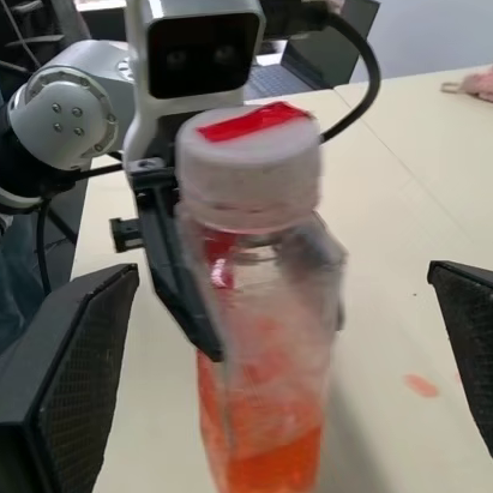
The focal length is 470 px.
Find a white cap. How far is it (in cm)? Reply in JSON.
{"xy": [247, 170], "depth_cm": 11.9}
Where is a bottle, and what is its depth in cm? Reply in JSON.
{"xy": [263, 444], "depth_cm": 18.6}
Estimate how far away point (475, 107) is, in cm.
71.2
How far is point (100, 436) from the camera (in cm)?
7.8
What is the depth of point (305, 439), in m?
0.196
